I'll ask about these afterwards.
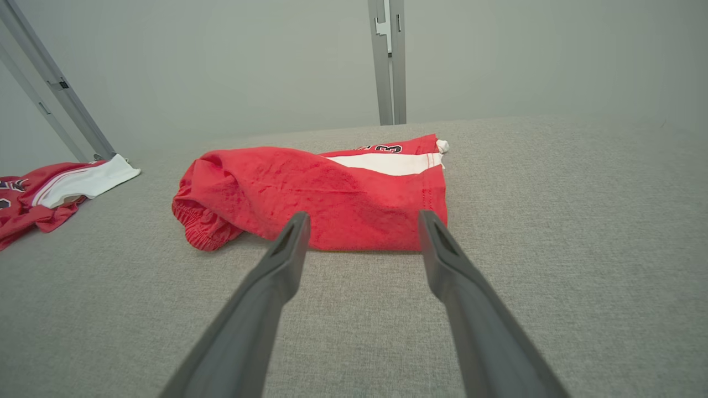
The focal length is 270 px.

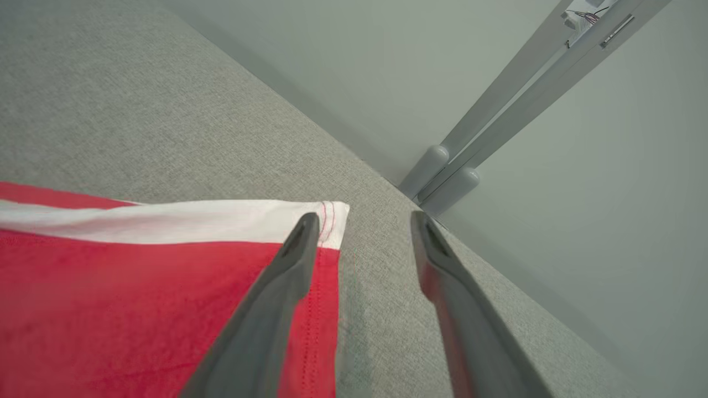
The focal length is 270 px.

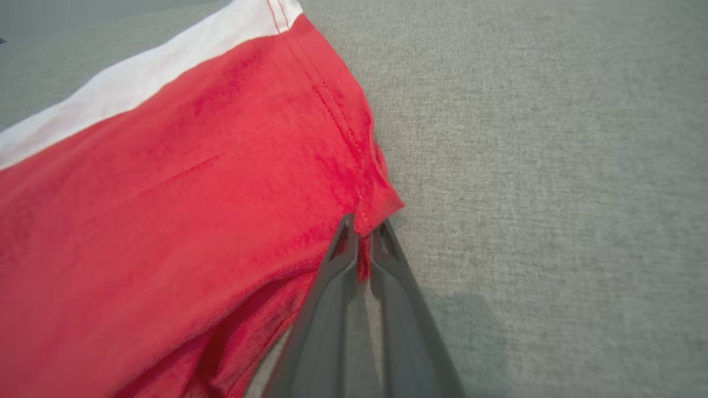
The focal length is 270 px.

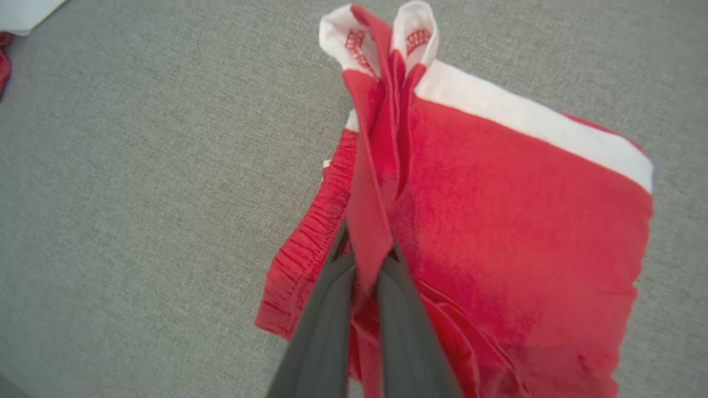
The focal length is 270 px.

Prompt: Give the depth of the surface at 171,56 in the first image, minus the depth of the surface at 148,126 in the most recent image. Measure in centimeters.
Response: 57.0 centimetres

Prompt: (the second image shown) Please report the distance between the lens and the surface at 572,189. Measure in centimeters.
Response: 40.0 centimetres

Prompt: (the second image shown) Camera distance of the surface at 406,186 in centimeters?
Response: 57.4 centimetres

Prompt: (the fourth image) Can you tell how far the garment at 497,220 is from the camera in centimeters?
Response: 14.1 centimetres

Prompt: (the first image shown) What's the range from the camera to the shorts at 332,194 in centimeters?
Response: 24.2 centimetres

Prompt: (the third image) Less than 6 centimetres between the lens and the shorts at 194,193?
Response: No

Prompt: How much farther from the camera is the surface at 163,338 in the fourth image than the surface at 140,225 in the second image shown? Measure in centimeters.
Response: 2.2 centimetres

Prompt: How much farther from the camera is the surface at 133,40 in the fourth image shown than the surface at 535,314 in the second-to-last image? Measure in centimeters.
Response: 8.3 centimetres

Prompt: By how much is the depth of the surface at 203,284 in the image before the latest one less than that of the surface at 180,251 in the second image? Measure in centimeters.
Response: 4.1 centimetres

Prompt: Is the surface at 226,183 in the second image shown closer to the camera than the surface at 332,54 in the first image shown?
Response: Yes

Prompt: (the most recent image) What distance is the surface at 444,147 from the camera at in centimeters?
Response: 14.6 centimetres

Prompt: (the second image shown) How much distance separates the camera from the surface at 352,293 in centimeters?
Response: 17.5 centimetres

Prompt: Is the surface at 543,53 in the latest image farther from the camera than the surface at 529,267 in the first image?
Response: No

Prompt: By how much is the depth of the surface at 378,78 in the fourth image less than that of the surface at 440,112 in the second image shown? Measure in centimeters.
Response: 31.4 centimetres

